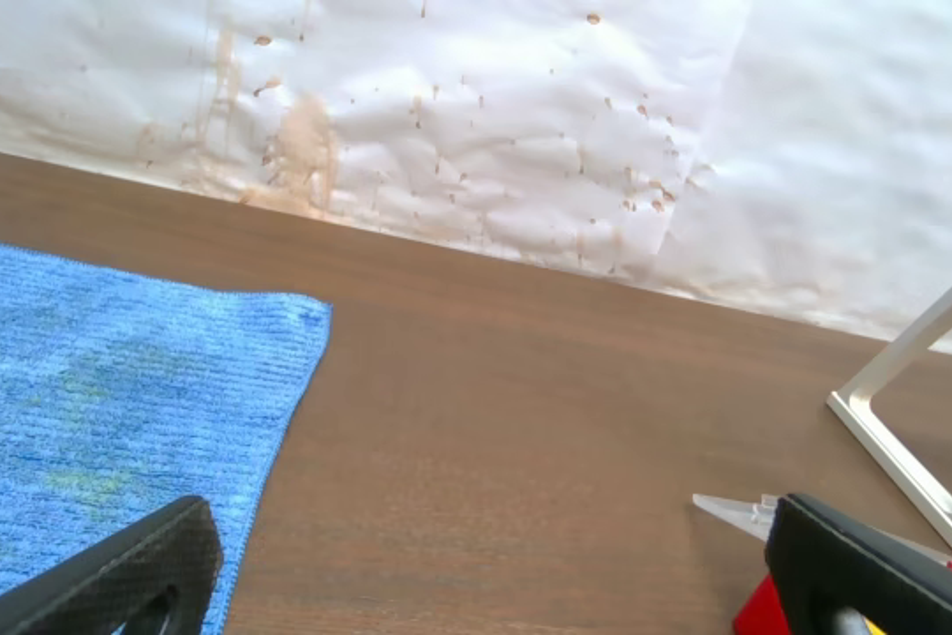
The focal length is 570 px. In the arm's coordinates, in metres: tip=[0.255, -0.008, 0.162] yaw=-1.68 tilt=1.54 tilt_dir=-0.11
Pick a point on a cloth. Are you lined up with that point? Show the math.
Cloth: at (117, 380)
Going straight down, the gripper lands: below the image
Error right in the image ~ -0.186 m
Error up in the image ~ 0.187 m
Image right, in the arm's axes = (cos(yaw), sin(yaw)) = (cos(-1.68), sin(-1.68)) = (-0.109, -0.994)
Image up, in the arm's axes = (-sin(yaw), cos(yaw)) = (0.994, -0.109)
Move = error right * image right + error up * image up = -0.186 * (-0.109, -0.994) + 0.187 * (0.994, -0.109) = (0.206, 0.165) m
New position = tip + move = (0.255, -0.008) + (0.206, 0.165) = (0.461, 0.157) m
Distance to move = sqrt(0.206**2 + 0.165**2) = 0.264 m
Lined up (within 0.02 m)? 0.264 >= 0.02, so no
